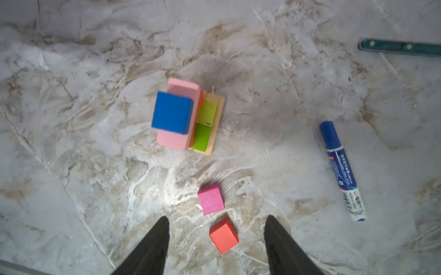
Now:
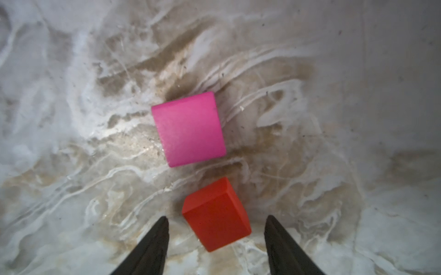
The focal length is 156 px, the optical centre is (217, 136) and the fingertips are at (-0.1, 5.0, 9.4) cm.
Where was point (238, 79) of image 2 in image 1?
[227, 178]
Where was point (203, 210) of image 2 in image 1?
[218, 233]
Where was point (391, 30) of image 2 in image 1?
[277, 157]
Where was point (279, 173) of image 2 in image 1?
[249, 214]
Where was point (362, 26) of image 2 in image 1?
[267, 157]
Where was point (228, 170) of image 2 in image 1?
[227, 214]
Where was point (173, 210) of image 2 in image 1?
[204, 236]
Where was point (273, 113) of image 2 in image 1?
[241, 189]
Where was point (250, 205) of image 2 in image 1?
[239, 230]
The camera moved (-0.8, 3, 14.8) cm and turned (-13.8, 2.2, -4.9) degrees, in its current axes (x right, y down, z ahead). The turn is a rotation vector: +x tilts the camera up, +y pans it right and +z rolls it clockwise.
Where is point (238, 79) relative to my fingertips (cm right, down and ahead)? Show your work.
Same point in image 1: (227, 178)
Lens distortion: small, but non-square pixels can throw off triangulation
Depth by eye ≈ 8.2 cm
Right of the camera ≈ 1.1 cm
Down from the camera ≈ -2.8 cm
Offset = (right, down, depth) - fingertips = (1.1, -2.8, 8.2) - (-0.1, 5.0, 9.4) = (1.2, -7.8, -1.2) cm
If I closed now, would that point be between the fingertips? no
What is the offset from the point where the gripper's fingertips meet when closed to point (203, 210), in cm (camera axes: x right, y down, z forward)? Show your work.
Same point in image 1: (218, 233)
Lens distortion: small, but non-square pixels can throw off triangulation
Depth by eye ≈ 8.5 cm
Right of the camera ≈ -0.7 cm
Down from the camera ≈ 3.8 cm
Offset = (right, down, depth) - fingertips = (-0.7, 3.8, 8.5) - (-0.1, 5.0, 9.4) = (-0.6, -1.2, -0.9) cm
If I closed now, would that point be between the fingertips? maybe
